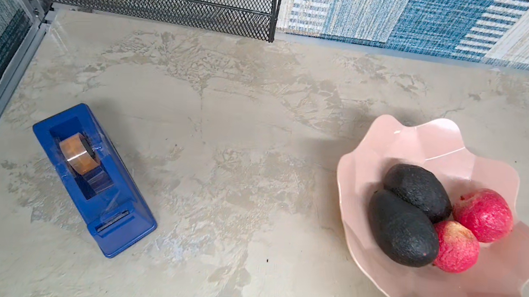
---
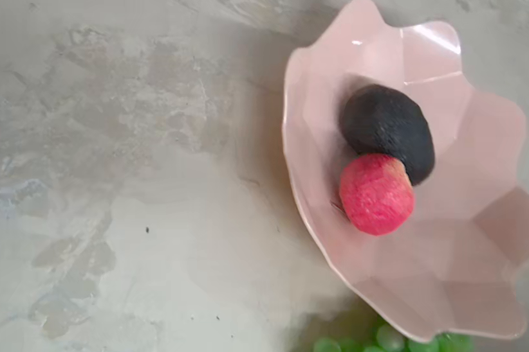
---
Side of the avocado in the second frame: right.
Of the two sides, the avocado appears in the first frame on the right.
